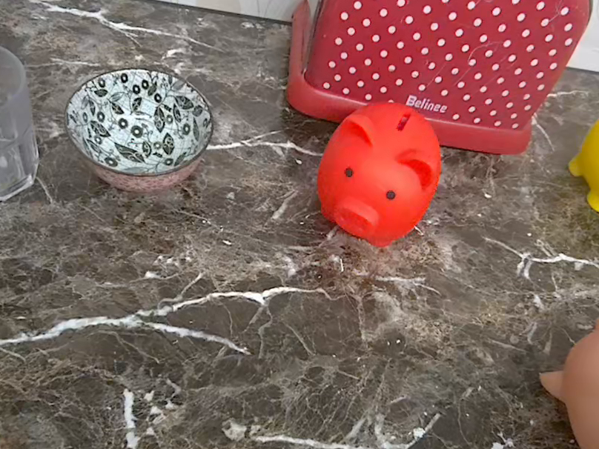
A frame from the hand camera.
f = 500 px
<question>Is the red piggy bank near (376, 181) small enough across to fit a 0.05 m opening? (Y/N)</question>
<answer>N.</answer>
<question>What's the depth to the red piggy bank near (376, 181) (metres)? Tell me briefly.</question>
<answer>Depth: 0.392 m.</answer>
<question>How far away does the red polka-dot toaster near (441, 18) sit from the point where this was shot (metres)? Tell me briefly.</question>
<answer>I'd say 0.444 m.</answer>
